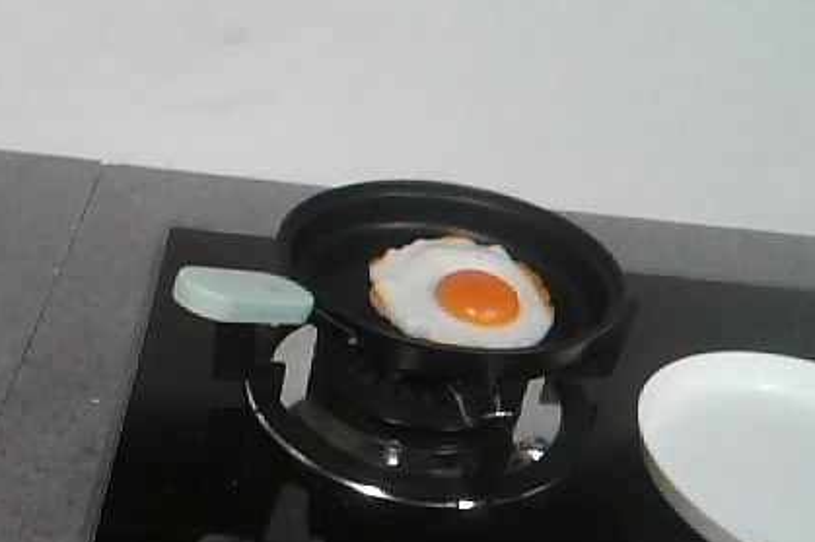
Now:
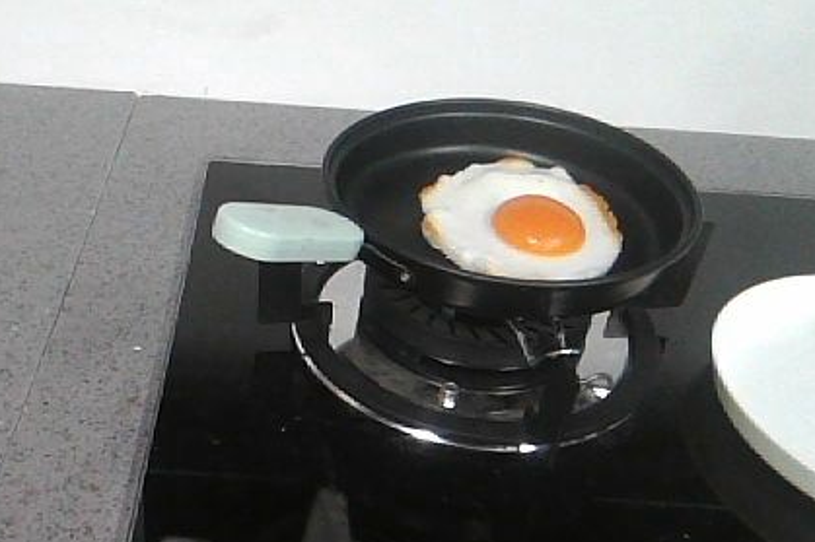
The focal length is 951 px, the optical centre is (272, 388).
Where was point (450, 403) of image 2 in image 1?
[393, 460]
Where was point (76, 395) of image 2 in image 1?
[34, 444]
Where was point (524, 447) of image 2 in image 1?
[462, 504]
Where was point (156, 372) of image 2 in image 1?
[113, 423]
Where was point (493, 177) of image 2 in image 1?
[436, 252]
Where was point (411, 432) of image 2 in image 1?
[356, 487]
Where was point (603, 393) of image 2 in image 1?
[538, 455]
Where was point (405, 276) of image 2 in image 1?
[353, 340]
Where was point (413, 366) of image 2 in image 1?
[360, 424]
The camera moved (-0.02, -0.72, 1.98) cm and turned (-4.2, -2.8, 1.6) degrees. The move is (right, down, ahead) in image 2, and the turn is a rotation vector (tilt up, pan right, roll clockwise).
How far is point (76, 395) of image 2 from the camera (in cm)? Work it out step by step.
Same point in image 1: (34, 444)
Lens distortion: small
With the camera's turn undone = (34, 444) rotated by (4.2, 2.8, -1.6) degrees = (84, 380)
Shift in y = 380 - 395 = -15 px
Pixels from centre = 380 - 388 = -8 px
Depth = (focal length * move down - pixels from centre * move ahead) / shift = (951 * (-0.72) - (-8) * 1.98) / (-15) = (-684.72 - (-15.84)) / (-15) = -668.88 / (-15) = 44.6 cm
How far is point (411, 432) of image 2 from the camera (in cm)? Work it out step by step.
Same point in image 1: (356, 487)
Lens distortion: small
With the camera's turn undone = (356, 487) rotated by (4.2, 2.8, -1.6) degrees = (404, 414)
Shift in y = 414 - 432 = -18 px
Pixels from centre = 414 - 388 = 26 px
Depth = (focal length * move down - pixels from centre * move ahead) / shift = (951 * (-0.72) - 26 * 1.98) / (-18) = (-684.72 - 51.48) / (-18) = -736.2 / (-18) = 40.9 cm
